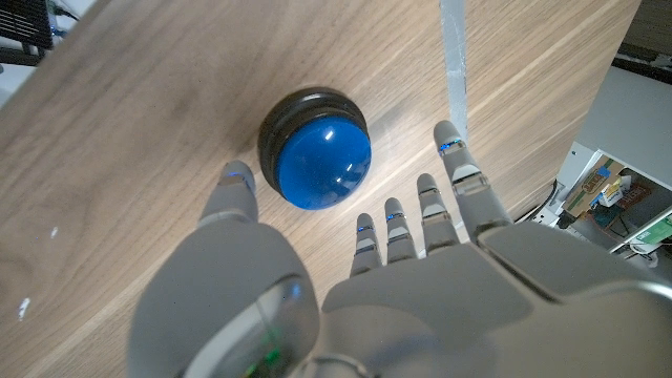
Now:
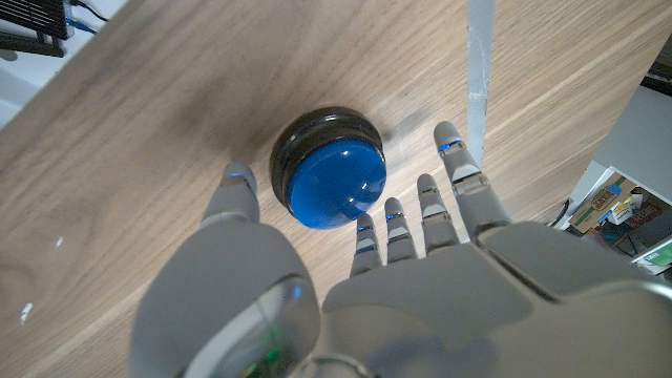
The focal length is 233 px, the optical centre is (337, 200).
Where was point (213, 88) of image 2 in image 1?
[198, 70]
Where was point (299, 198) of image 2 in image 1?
[288, 180]
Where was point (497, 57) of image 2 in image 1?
[471, 34]
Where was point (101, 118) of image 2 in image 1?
[90, 102]
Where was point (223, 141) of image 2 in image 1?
[210, 124]
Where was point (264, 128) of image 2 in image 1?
[249, 110]
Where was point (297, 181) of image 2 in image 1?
[284, 161]
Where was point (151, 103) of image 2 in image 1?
[138, 86]
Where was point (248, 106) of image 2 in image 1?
[233, 88]
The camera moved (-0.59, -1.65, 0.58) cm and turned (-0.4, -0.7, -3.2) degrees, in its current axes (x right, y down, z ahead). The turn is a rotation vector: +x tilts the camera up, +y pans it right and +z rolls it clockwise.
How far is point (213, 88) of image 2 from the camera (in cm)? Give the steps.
Match in image 1: (198, 70)
Lens distortion: small, but non-square pixels can throw off triangulation
Estimated depth ≈ 12.3 cm
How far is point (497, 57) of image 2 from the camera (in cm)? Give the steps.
Match in image 1: (471, 34)
Lens distortion: small, but non-square pixels can throw off triangulation
Estimated depth ≈ 17.8 cm
